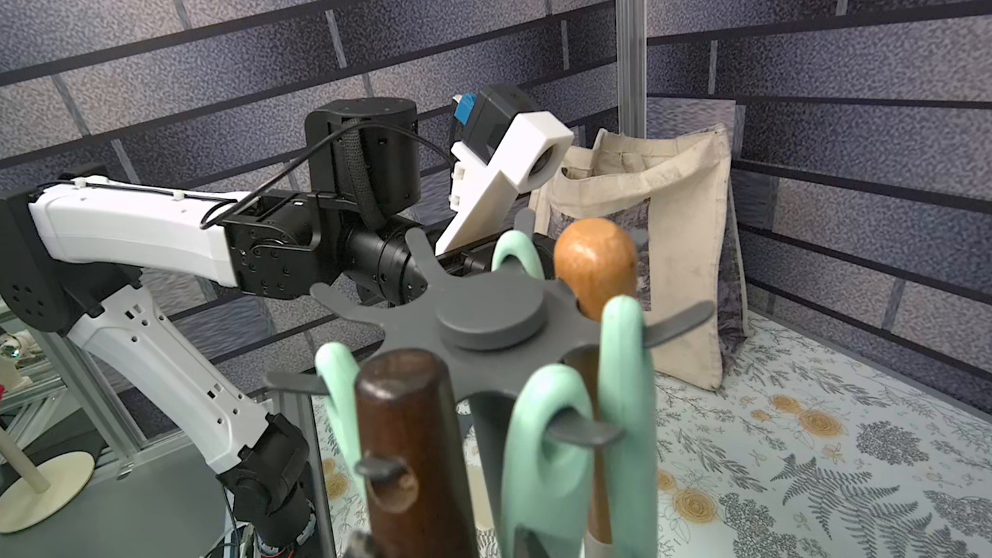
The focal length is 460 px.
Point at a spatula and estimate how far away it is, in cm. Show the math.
Pixel: (408, 450)
Edge pixels: (372, 537), (472, 520)
Size in pixels = √((472 − 372)² + (537 − 520)²) = 101 px
Physical size ≈ 1.9 cm
Depth = focal length × physical size ÷ size in pixels = 460 × 1.9 ÷ 101 = 8.7 cm
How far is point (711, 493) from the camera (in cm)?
49.7
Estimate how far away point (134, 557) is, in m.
0.584
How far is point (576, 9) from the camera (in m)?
0.774
